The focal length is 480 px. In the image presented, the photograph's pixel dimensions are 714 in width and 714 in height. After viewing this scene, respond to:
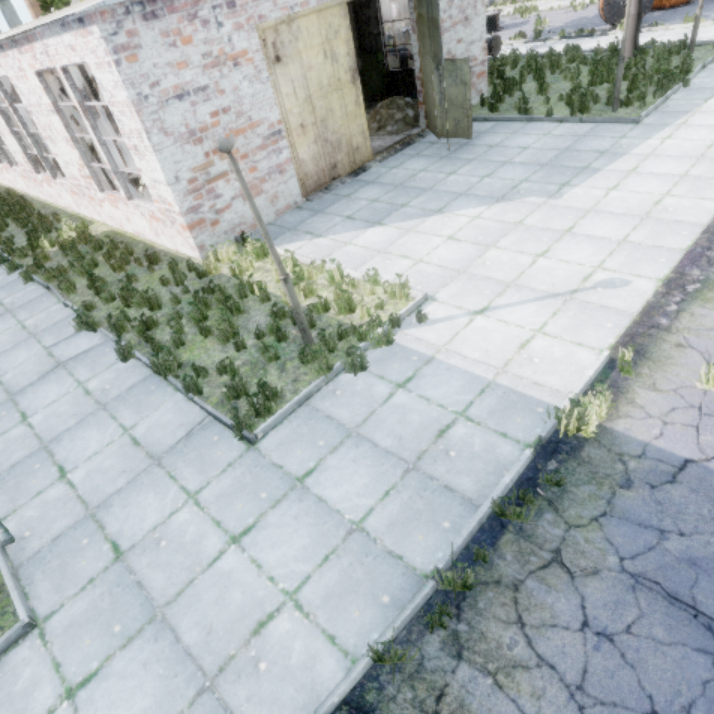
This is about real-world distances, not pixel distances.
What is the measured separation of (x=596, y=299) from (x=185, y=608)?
7036 millimetres

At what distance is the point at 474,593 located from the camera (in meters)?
4.50

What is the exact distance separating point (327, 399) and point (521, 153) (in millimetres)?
9615

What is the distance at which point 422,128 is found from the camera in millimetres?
16066

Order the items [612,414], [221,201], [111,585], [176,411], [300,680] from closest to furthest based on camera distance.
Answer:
[300,680], [111,585], [612,414], [176,411], [221,201]

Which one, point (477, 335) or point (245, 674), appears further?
point (477, 335)

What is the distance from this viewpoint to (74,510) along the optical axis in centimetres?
626

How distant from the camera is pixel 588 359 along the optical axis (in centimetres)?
657

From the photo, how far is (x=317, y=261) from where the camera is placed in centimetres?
1011

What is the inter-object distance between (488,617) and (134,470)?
16.2 ft

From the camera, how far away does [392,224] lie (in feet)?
36.4

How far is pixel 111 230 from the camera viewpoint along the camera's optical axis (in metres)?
14.8

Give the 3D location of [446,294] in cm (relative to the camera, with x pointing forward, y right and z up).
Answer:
(844, 155, 108)

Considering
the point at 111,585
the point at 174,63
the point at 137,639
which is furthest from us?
the point at 174,63

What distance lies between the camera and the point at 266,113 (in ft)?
38.2

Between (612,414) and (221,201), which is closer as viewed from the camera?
(612,414)

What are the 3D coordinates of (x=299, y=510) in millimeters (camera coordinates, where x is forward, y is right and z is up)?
(5586, -682, -1811)

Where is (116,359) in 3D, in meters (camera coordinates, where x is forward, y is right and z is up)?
(8.59, -4.35, -0.05)

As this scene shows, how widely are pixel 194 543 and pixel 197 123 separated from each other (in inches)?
354

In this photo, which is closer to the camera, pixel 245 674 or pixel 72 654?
pixel 245 674

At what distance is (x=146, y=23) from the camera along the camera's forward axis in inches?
365

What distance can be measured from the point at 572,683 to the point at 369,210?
1033cm

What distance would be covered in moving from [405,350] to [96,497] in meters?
4.84
